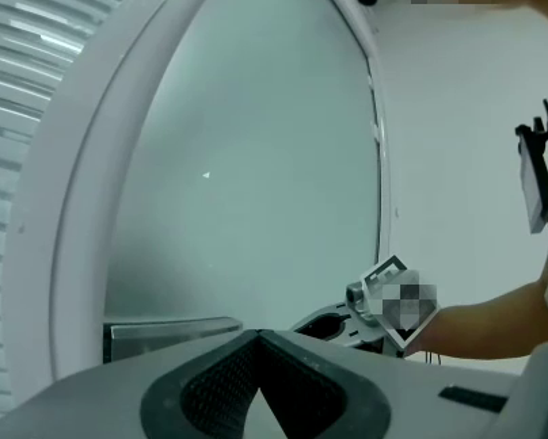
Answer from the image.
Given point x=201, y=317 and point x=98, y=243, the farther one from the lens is point x=201, y=317.
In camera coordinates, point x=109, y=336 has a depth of 13.8 cm.
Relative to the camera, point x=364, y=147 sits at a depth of 73.5 cm.
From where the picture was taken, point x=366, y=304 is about 21.2 cm away.
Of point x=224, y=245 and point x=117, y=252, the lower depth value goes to point x=117, y=252.
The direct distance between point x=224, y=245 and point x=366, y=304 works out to 18.4 cm.
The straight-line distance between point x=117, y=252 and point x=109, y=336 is 8.3 cm.
